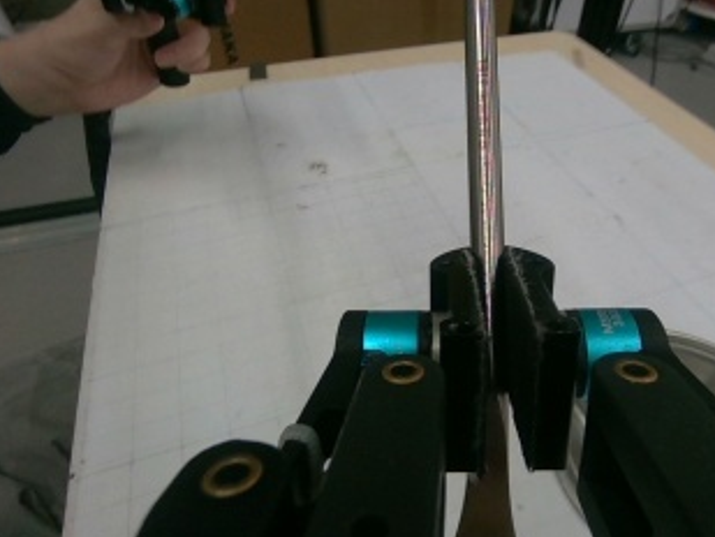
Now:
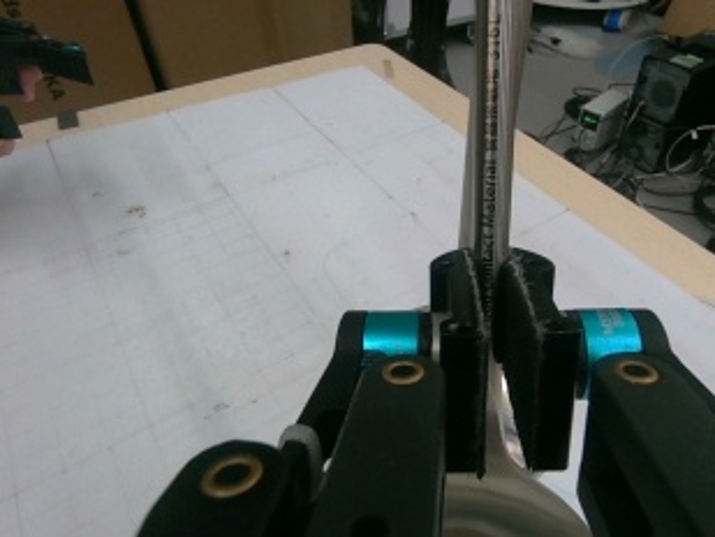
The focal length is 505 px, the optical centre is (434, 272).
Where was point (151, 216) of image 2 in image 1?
[332, 174]
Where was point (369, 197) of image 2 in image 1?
[565, 191]
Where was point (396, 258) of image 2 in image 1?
[599, 264]
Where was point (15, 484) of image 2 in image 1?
[182, 435]
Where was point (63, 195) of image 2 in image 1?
[250, 141]
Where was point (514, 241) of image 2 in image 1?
out of view
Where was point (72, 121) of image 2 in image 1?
[262, 73]
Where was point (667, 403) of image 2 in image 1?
on the gripper
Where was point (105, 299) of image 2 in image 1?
[282, 253]
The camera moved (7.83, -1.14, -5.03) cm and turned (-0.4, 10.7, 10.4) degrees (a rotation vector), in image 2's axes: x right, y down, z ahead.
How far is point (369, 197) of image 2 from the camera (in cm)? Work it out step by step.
Match in image 1: (565, 191)
Lens distortion: small
Without the rotation = (565, 191) rotated by (0.4, -10.7, -10.4) degrees = (452, 176)
Shift in x = 452 - 369 = 83 px
Pixels from centre = 452 - 434 = 18 px
Depth = (focal length * move right - pixels from centre * move ahead) / shift = (505 * 7.83 - 18 * (-5.03)) / 83 = (3954.15 - (-90.54)) / 83 = 4044.69 / 83 = 48.7 cm
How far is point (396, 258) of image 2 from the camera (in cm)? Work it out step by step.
Match in image 1: (599, 264)
Lens distortion: small
Without the rotation = (599, 264) rotated by (0.4, -10.7, -10.4) degrees = (496, 241)
Shift in x = 496 - 396 = 100 px
Pixels from centre = 496 - 434 = 62 px
Depth = (focal length * move right - pixels from centre * move ahead) / shift = (505 * 7.83 - 62 * (-5.03)) / 100 = (3954.15 - (-311.86)) / 100 = 4266.01 / 100 = 42.7 cm
